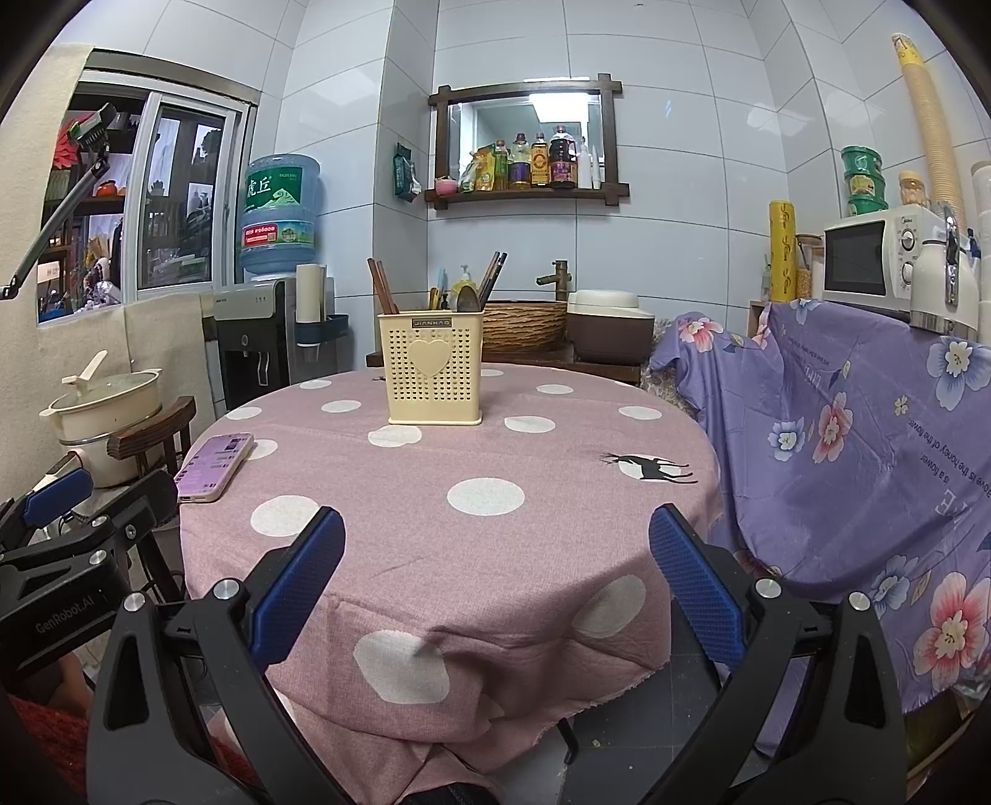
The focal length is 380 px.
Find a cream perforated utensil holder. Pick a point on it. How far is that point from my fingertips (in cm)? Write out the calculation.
Where the fingertips would meet: at (499, 505), depth ≈ 12.9 cm
Cream perforated utensil holder: at (433, 369), depth ≈ 50.6 cm
Ahead = object depth - fingertip depth = 50.6 - 12.9 = 37.7 cm
Right of the fingertips ≈ -8.5 cm
Down from the fingertips ≈ -7.8 cm
Total distance = √(ahead² + right² + down²) = √(37.7² + (-8.5)² + (-7.8)²) = 39.4 cm
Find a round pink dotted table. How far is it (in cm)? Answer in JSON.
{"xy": [433, 495], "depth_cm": 34.8}
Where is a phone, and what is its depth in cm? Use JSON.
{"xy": [215, 464], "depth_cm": 35.1}
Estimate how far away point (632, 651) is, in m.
0.275
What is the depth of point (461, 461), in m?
0.418
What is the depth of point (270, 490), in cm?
33.4
